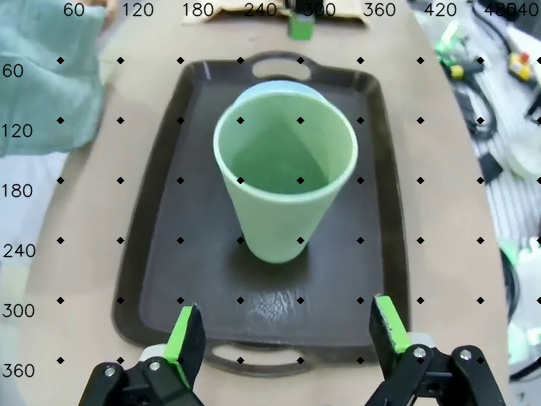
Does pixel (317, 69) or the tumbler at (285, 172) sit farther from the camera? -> Of pixel (317, 69) and the tumbler at (285, 172), the one farther from the camera is pixel (317, 69).
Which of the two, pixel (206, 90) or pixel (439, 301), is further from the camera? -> Between pixel (439, 301) and pixel (206, 90), the one that lies farther from the camera is pixel (206, 90).
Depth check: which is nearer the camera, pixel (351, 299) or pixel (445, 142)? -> Of pixel (351, 299) and pixel (445, 142), the shallower in depth is pixel (351, 299).
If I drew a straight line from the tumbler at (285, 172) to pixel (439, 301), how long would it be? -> The tumbler at (285, 172) and pixel (439, 301) are 8.7 in apart.
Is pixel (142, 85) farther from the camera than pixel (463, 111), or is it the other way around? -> Seen from the camera, of pixel (142, 85) and pixel (463, 111) the further one is pixel (463, 111).
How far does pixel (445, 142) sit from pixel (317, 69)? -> As the crow flies, pixel (317, 69) to pixel (445, 142) is 8.6 in.
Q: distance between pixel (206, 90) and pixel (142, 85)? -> A string stretched from pixel (206, 90) to pixel (142, 85) would measure 4.3 in.
